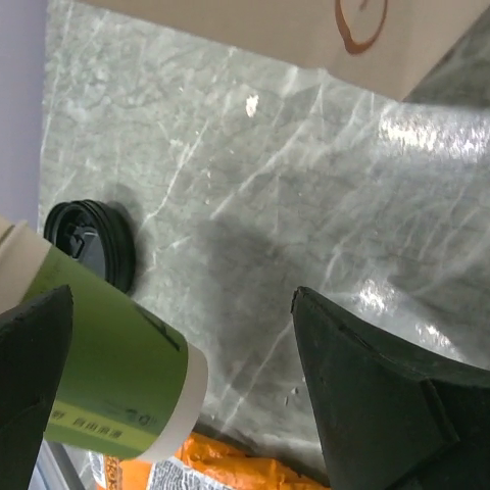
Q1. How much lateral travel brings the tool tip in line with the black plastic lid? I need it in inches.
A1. left by 3.4 in

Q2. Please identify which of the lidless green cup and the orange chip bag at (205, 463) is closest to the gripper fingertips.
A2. the lidless green cup

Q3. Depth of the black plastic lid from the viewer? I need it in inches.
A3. approx. 12.7 in

